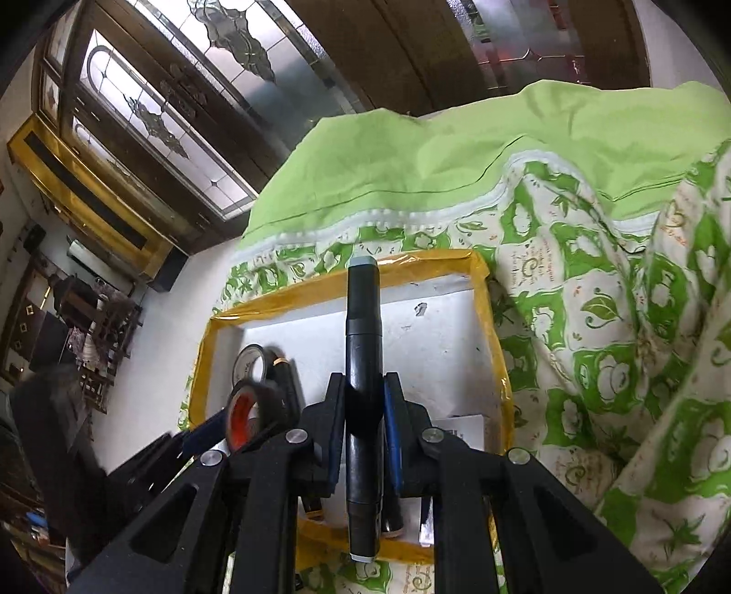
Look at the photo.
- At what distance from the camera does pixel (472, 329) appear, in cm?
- In this image, the depth of pixel (472, 329) is roughly 18.5 centimetres.
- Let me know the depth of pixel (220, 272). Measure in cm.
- The distance between the lens and pixel (220, 272) is 168.8 centimetres.
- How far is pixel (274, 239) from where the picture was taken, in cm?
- The estimated depth of pixel (274, 239) from the camera is 28.1 centimetres.
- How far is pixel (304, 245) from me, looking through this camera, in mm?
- Pixel (304, 245) sits 280 millimetres from the camera.
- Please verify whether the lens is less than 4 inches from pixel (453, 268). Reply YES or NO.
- NO.
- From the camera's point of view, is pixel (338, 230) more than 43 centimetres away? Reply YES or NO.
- NO.
